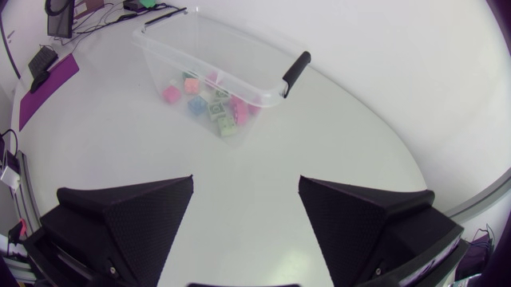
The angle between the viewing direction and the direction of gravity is 33°.
